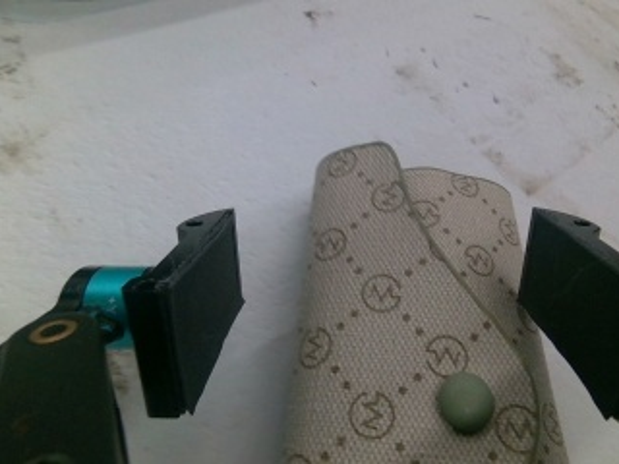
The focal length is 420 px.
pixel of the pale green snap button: [465, 403]
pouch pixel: [399, 310]
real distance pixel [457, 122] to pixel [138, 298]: 13.5 centimetres
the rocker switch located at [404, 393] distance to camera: Not in view
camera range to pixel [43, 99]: 15.2 centimetres
